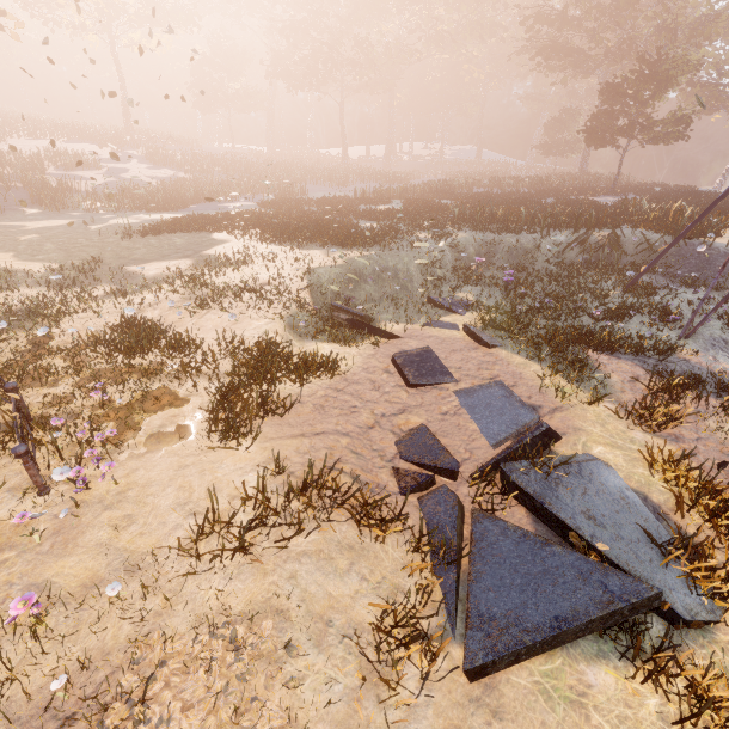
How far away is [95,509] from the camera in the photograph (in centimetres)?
470

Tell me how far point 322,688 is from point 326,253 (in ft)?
40.5

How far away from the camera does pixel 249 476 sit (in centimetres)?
518

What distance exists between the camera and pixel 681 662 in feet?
11.4

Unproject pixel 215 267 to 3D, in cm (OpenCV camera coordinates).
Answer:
(-485, -317, 1247)

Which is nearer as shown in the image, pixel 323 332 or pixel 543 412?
pixel 543 412

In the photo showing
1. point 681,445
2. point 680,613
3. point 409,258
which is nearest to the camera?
point 680,613

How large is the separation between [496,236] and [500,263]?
1.82m

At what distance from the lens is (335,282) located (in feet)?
38.7

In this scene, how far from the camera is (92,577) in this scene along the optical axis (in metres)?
3.94

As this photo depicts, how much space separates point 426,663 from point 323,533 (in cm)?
163

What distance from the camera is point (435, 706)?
3238 millimetres

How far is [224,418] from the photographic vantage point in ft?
20.7

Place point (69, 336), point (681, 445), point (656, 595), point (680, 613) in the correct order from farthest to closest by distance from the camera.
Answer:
1. point (69, 336)
2. point (681, 445)
3. point (680, 613)
4. point (656, 595)

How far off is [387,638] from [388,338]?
674cm

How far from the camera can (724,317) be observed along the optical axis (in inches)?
418

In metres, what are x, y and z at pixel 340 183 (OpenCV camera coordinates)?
(-2.67, -19.80, 41.76)

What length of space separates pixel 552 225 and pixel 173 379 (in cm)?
1725

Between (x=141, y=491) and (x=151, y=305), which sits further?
(x=151, y=305)

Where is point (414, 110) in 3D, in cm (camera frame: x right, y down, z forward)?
(958, -4902, 7363)

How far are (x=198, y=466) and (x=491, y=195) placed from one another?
29668 mm

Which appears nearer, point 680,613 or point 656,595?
point 656,595

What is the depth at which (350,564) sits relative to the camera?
4175mm
